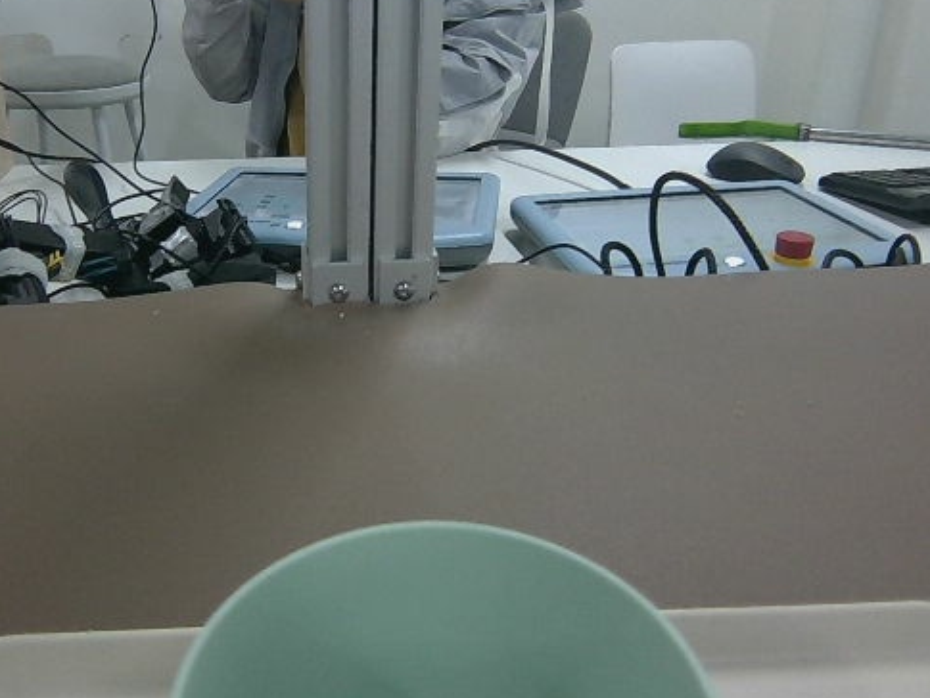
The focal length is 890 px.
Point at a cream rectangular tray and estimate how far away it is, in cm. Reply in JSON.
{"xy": [829, 670], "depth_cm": 23.9}
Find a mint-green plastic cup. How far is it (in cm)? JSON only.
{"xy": [424, 628], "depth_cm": 18.7}
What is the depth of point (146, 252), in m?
0.698
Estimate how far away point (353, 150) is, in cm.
42.9
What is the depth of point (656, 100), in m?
1.907
